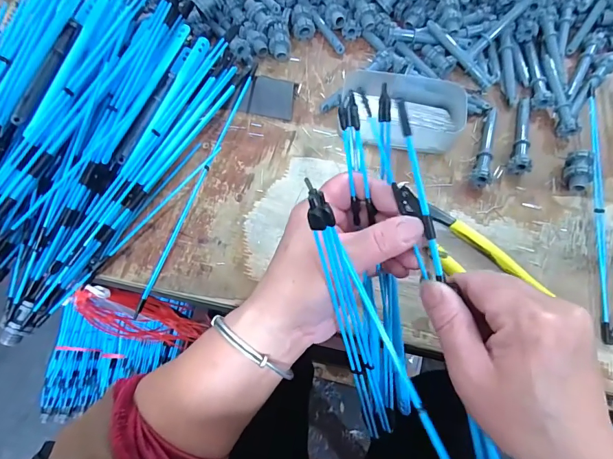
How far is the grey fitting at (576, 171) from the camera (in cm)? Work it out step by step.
Opposite edges: (576, 150), (576, 191)
Physical span: about 3.8 cm
Span in the image = 191 - 150 = 41 px
Focal length: about 380 px
Distance = focal length * physical span / span in the image = 380 * 3.8 / 41 = 35.2 cm
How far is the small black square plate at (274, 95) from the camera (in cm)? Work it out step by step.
Opposite edges: (250, 93), (293, 103)
Physical span: about 4.5 cm
Span in the image = sqrt((293 - 250)^2 + (103 - 93)^2) = 44 px
Distance = focal length * physical span / span in the image = 380 * 4.5 / 44 = 38.9 cm
